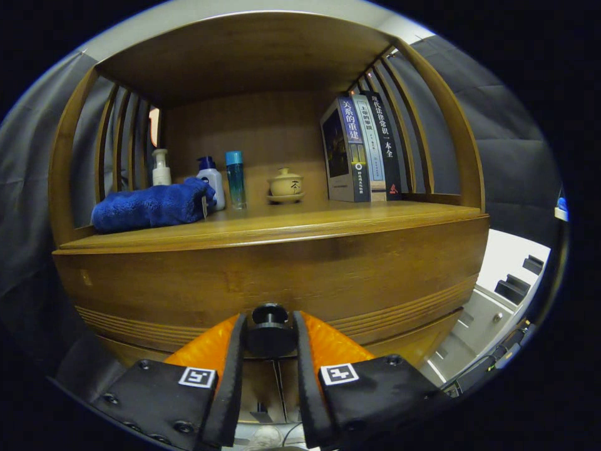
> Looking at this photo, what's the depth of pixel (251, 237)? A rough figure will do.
154 millimetres
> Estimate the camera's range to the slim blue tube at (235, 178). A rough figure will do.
424 millimetres
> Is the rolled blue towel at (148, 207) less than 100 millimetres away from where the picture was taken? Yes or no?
no
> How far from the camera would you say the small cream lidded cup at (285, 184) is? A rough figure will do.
431 millimetres
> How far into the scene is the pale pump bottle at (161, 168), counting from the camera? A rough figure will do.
382 millimetres
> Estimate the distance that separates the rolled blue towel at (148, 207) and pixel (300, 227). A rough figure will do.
196 millimetres
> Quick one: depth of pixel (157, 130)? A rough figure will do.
406 millimetres
